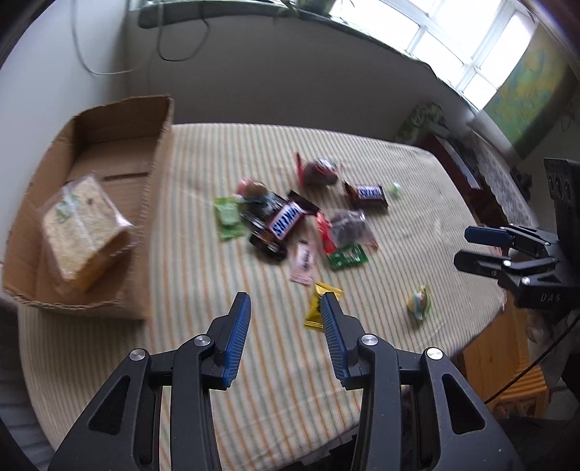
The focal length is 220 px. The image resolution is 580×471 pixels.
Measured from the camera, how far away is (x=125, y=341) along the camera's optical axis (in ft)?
0.466

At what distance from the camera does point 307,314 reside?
20.1cm

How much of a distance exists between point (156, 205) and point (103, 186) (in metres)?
0.090

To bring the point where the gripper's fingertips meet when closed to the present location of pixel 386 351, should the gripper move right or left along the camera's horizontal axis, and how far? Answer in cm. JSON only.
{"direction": "right", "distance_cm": 3.6}

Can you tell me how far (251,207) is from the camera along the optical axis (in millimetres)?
233

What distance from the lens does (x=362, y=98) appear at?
674mm

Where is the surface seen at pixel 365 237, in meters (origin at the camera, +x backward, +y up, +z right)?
(-0.256, 0.004, 0.097)

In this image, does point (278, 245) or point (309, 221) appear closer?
point (278, 245)

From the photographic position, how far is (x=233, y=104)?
609 mm

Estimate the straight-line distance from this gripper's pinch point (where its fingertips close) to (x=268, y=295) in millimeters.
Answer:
73

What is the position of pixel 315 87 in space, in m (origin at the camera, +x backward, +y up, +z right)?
(-0.611, 0.516, 0.100)

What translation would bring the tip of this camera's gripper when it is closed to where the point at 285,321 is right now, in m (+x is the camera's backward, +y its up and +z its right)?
(-0.062, -0.038, 0.000)

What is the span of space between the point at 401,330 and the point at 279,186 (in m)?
0.228

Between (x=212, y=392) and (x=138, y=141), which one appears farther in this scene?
(x=138, y=141)

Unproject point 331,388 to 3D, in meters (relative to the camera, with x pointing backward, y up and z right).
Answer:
(-0.170, -0.137, 0.043)

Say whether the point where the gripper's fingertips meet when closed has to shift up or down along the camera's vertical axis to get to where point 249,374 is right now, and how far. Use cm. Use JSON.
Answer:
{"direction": "down", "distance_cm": 7.7}

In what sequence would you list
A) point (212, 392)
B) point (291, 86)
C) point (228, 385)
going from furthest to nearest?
point (291, 86) > point (212, 392) > point (228, 385)

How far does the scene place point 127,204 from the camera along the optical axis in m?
0.198

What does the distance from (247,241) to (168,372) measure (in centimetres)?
16.7

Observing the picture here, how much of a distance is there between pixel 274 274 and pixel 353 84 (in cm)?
75.2

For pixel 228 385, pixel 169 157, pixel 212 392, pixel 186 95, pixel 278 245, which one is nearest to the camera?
pixel 228 385

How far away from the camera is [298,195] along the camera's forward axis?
0.251 meters

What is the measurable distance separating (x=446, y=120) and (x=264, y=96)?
909 mm

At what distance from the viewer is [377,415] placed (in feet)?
0.134

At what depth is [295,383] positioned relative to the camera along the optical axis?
16.7 centimetres

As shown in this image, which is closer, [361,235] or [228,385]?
[228,385]

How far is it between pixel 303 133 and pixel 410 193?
215 millimetres
